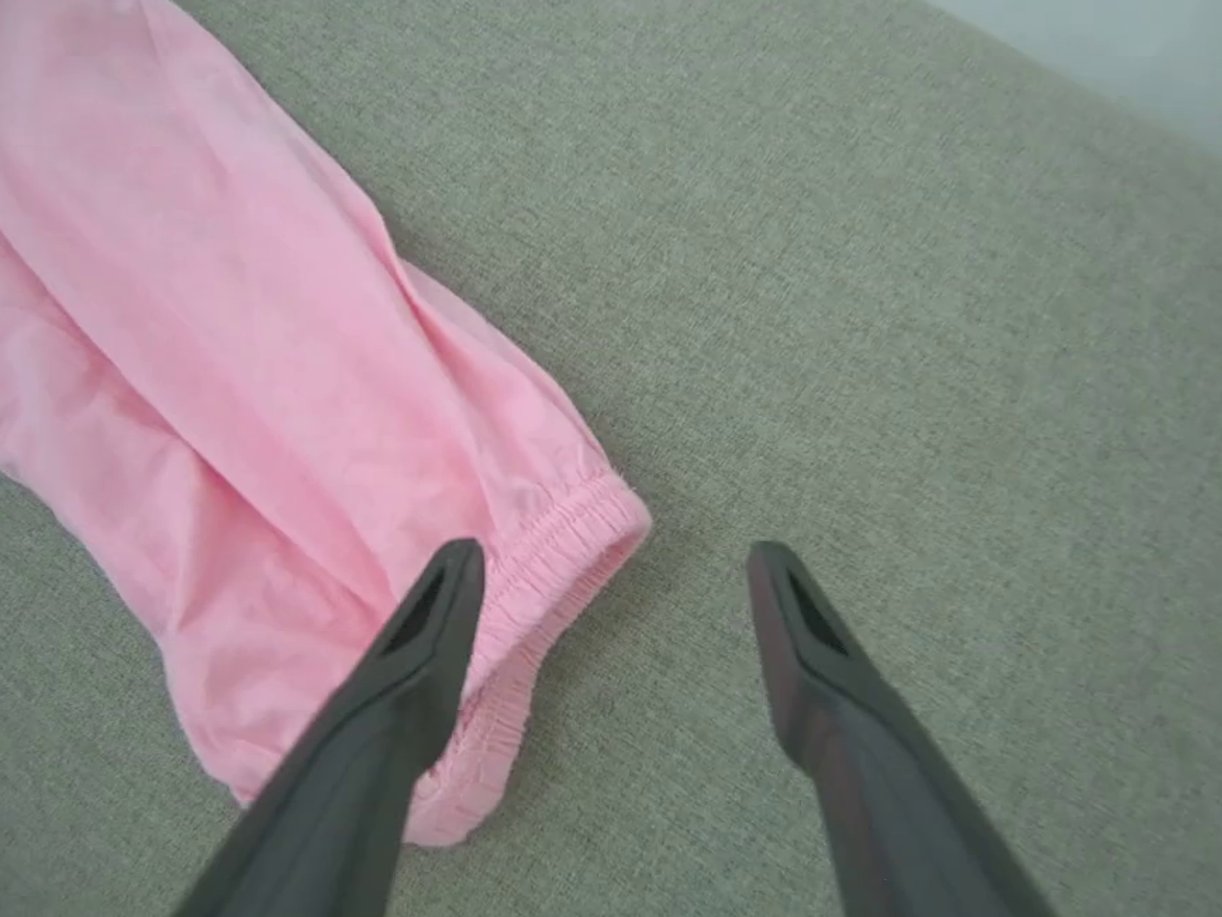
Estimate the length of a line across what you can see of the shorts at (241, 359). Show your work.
True size ≈ 13.3 cm
Edge pixels: (69, 530), (382, 221)
Apparent size = √((382 - 69)² + (530 - 221)²) = 440 px
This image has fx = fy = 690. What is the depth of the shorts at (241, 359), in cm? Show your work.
Distance from the camera = focal length × true size / apparent size = 690 × 13.3 / 440 = 20.9 cm
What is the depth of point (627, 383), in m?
0.228
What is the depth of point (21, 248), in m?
0.221
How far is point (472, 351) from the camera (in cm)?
20.3
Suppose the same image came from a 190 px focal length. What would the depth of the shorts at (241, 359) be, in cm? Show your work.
Distance from the camera = focal length × true size / apparent size = 190 × 13.3 / 440 = 5.7 cm
